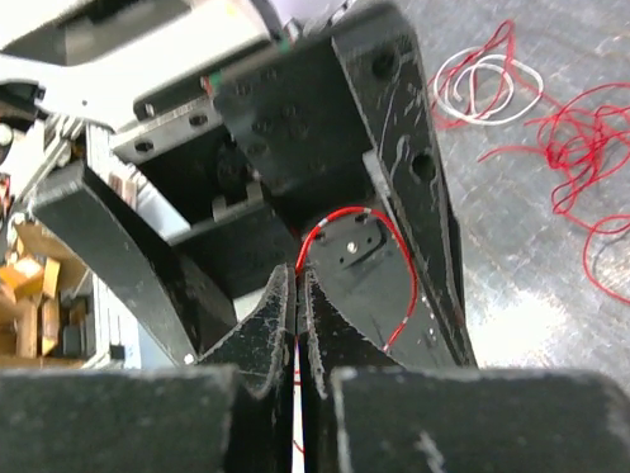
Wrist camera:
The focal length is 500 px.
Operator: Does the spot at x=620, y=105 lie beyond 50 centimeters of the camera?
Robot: No.
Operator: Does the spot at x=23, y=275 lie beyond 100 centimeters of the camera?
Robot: Yes.
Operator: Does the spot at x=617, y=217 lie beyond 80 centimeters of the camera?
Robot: No.
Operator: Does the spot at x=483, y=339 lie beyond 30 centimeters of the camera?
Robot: Yes.
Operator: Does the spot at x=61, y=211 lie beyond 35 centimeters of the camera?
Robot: No.
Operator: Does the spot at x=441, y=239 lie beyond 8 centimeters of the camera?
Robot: Yes.
